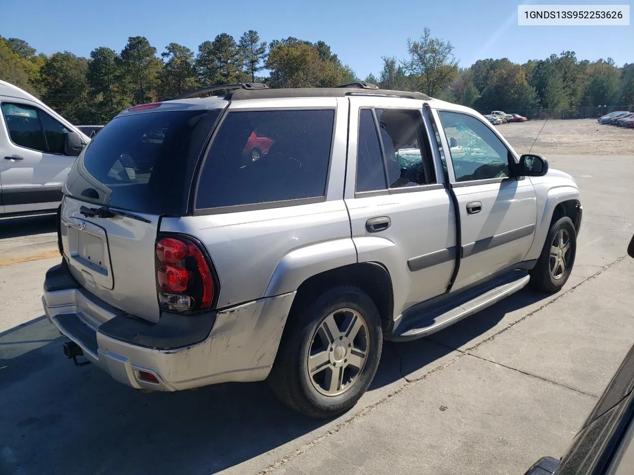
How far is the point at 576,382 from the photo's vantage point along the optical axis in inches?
135

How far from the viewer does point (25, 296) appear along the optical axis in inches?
199

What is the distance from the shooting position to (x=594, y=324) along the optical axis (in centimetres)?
443

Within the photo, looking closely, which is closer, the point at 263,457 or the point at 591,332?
the point at 263,457

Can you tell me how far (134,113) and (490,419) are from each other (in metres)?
3.02

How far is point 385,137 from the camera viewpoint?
3363mm

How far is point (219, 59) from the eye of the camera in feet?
233

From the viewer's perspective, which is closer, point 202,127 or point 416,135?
point 202,127

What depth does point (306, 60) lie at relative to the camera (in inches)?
2293

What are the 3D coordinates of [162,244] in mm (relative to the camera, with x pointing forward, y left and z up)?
(2371, 758, -33)

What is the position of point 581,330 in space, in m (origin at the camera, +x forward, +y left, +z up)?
(4.30, -2.35, -0.83)

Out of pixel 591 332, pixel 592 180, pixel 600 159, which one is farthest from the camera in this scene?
pixel 600 159

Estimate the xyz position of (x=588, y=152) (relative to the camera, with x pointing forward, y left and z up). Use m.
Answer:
(26.56, -14.87, 4.66)

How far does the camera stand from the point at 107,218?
2672mm

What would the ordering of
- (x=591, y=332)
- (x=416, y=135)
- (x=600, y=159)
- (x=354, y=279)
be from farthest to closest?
(x=600, y=159) → (x=591, y=332) → (x=416, y=135) → (x=354, y=279)

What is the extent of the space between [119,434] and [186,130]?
1.83 m

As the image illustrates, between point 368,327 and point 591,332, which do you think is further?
point 591,332

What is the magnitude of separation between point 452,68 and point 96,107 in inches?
1744

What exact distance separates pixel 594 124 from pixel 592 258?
2596 inches

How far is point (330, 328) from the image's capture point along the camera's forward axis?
2900mm

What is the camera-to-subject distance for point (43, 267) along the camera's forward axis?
6066mm

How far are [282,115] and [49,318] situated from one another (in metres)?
2.02

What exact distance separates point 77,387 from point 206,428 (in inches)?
42.8
